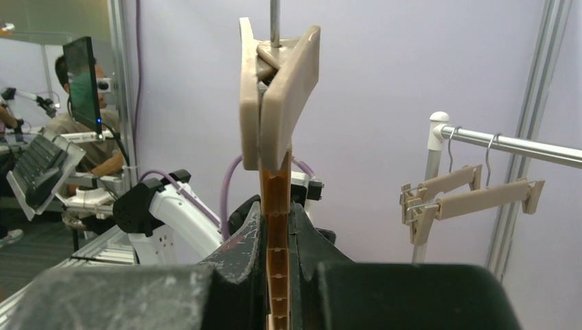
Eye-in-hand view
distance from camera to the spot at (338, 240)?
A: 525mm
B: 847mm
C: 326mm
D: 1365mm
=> B: 847mm
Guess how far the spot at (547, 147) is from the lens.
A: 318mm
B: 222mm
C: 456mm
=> A: 318mm
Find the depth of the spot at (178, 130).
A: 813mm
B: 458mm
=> A: 813mm
